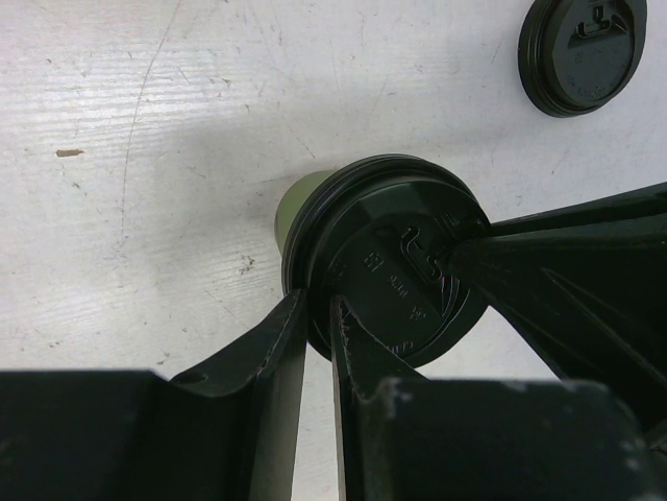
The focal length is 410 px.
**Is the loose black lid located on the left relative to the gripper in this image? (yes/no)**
No

